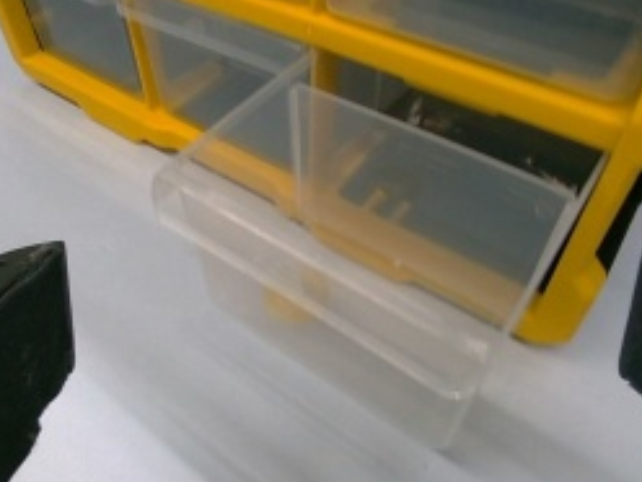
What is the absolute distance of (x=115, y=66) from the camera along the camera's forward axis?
336 millimetres

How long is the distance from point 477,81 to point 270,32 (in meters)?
0.092

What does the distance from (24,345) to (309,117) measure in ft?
0.562

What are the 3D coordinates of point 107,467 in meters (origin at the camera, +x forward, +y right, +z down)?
(0.220, -0.084, 0.089)

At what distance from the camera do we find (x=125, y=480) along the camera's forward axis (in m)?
0.217

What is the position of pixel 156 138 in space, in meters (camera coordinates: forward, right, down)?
(0.333, -0.099, -0.062)

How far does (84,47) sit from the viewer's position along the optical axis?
1.130 ft

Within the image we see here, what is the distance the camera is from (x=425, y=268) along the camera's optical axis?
249 millimetres

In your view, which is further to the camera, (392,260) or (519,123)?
(392,260)

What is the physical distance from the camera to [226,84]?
286 mm

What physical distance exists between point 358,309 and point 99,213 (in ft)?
0.682

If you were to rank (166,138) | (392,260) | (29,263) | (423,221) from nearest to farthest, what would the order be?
1. (29,263)
2. (423,221)
3. (392,260)
4. (166,138)

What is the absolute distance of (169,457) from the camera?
223 millimetres

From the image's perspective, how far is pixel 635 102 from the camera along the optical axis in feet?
0.579

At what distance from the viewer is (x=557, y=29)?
0.574 feet

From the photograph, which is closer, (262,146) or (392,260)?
(262,146)

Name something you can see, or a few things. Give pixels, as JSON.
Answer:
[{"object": "clear drawer", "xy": [350, 257]}]

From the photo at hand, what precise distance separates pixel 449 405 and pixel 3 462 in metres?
0.143
